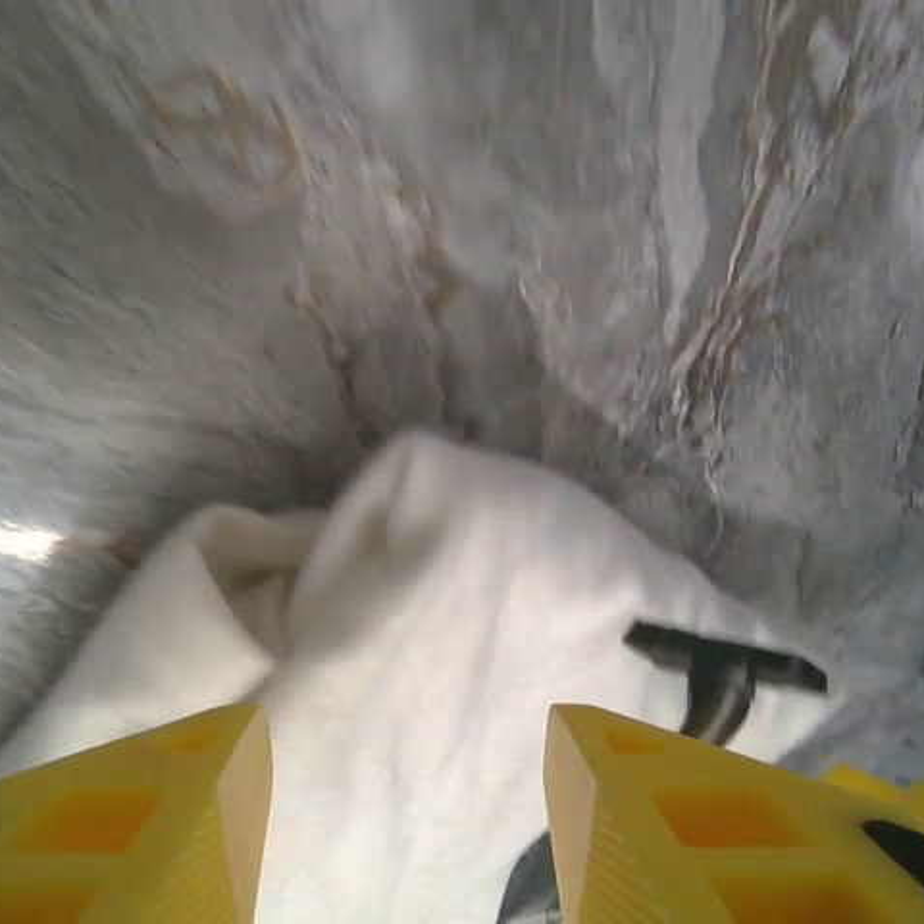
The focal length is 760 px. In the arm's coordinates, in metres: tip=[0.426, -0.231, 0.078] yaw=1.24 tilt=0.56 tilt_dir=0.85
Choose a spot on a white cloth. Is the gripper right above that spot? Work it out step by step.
White cloth: at (426, 616)
Where the gripper would land: (258, 514)
Offset right in the image ≈ 0.018 m
Offset up in the image ≈ -0.012 m
Image right, in the arm's axes = (cos(yaw), sin(yaw)) = (cos(1.24), sin(1.24)) = (0.325, 0.946)
Image up, in the arm's axes = (-sin(yaw), cos(yaw)) = (-0.946, 0.325)
Move = offset right × image right + offset up × image up = 0.018 × (0.325, 0.946) + (-0.012) × (-0.946, 0.325) = (0.017, 0.013) m
Target = tip + move = (0.426, -0.231) + (0.017, 0.013) = (0.443, -0.218) m
Length of the move = √(0.017² + 0.013²) = 0.021 m
Lined up (within 0.02 m)? 0.021 ≥ 0.02, so no
